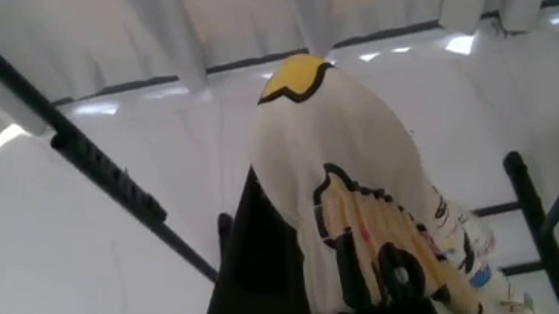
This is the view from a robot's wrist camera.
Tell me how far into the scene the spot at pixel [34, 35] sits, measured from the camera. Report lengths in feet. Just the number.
4.5
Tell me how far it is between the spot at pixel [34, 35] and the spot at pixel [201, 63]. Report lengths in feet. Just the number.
1.6
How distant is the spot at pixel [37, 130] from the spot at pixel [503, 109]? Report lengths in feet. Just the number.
4.5
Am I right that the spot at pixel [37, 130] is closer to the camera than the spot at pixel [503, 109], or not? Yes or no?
no
